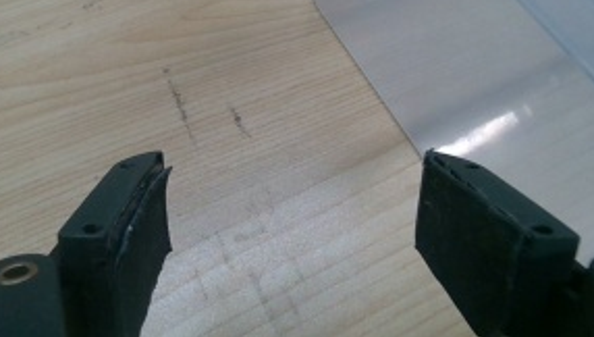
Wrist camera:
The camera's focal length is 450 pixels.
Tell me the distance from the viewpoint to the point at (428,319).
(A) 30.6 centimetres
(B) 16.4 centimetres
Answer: B
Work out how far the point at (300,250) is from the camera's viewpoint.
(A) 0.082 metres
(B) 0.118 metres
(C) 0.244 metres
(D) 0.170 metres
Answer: D
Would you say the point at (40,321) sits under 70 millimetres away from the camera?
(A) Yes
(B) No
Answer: A
